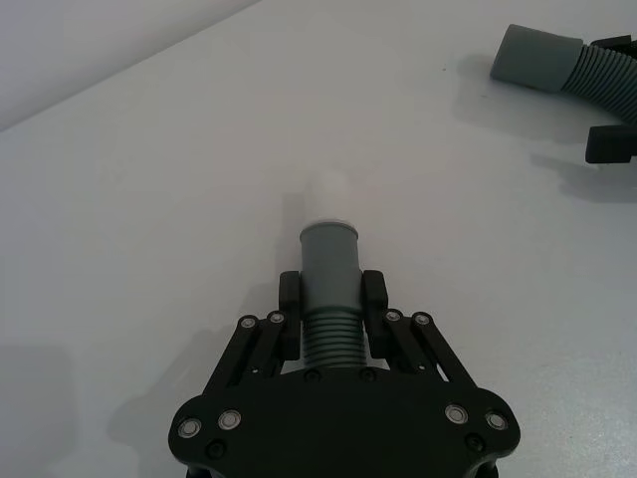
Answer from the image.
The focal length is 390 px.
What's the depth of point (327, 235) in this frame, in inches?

About 6.7in

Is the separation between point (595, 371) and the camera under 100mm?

Nope

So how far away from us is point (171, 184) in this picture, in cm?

About 21.4cm

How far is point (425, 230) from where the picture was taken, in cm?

About 19.3cm

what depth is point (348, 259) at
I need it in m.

About 0.165m

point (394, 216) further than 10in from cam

Nope

